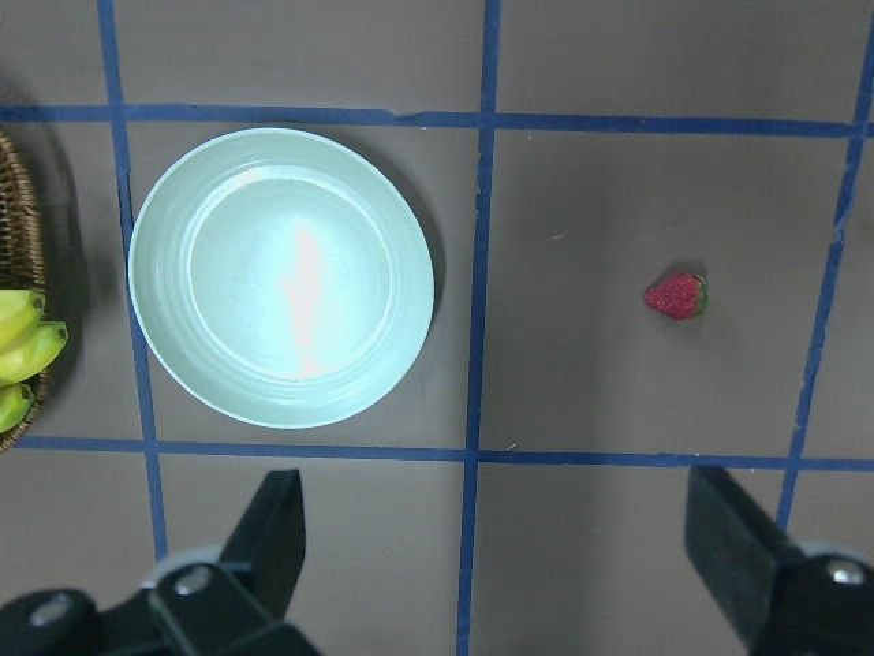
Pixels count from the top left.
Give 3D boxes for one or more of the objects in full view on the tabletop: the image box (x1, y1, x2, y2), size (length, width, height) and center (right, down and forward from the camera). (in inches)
- red strawberry: [643, 273, 707, 321]; [1.4, 1.1, 1.2]; [6.2, -0.8, 16.5] in
- light green plate: [128, 128, 434, 428]; [7.6, 7.4, 0.9]; [-4.0, -1.2, 16.8] in

